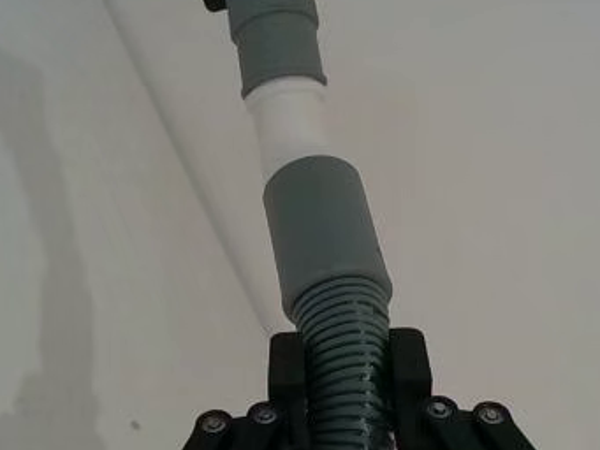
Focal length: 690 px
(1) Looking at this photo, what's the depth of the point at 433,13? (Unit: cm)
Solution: 45.8cm
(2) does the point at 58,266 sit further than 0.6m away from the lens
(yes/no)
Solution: no
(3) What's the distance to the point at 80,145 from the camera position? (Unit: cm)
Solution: 37.8cm
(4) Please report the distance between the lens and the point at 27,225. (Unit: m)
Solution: 0.322m
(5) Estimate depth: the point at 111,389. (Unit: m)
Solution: 0.306m
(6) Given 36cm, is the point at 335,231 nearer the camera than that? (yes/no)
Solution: yes
